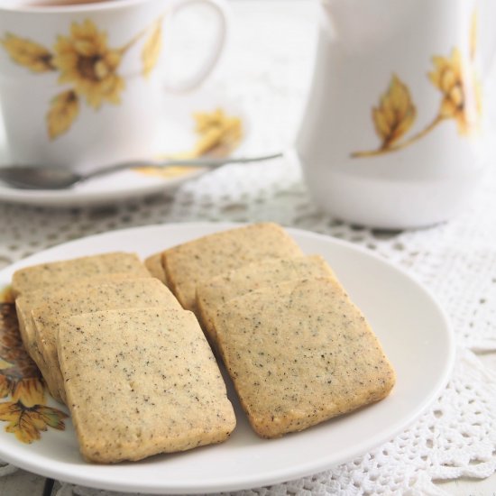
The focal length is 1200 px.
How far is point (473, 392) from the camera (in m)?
0.422
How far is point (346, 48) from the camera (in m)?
0.474
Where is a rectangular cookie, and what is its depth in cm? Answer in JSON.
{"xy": [142, 383], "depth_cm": 36.9}
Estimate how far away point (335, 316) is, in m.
0.395
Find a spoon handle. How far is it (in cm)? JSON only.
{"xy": [179, 163], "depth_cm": 50.9}
